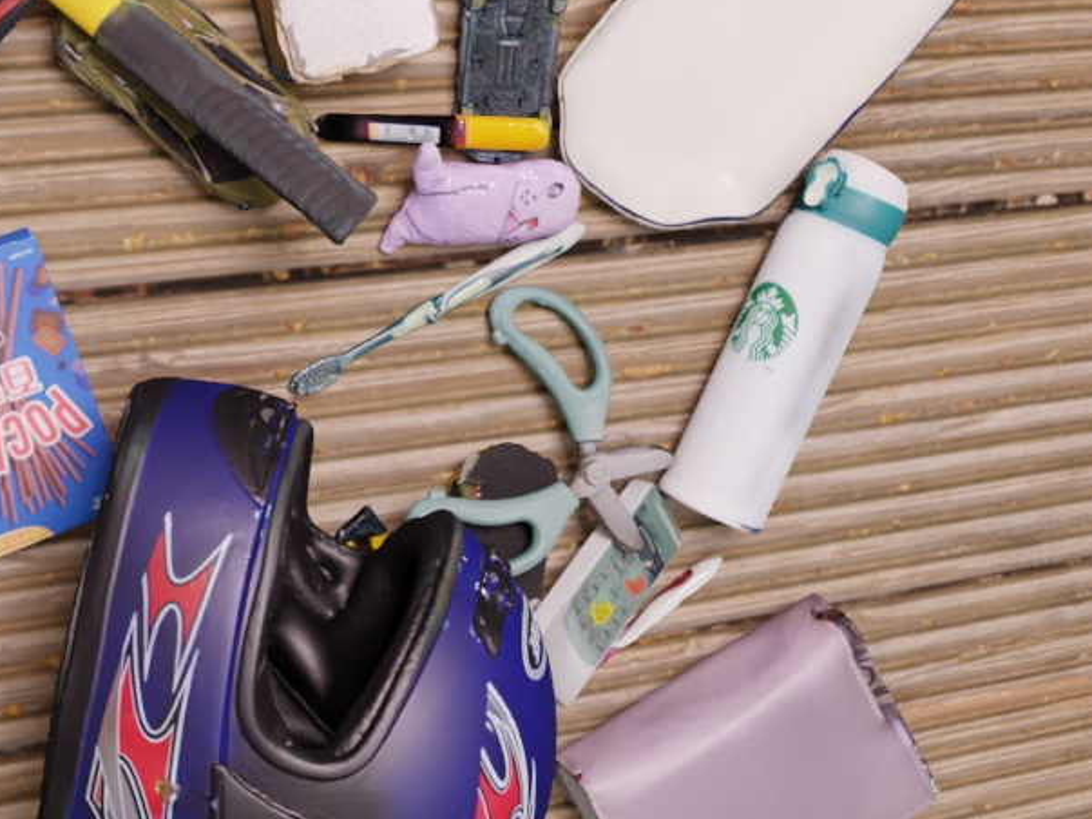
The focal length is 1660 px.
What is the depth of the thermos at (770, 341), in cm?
97.4
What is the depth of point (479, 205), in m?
0.884
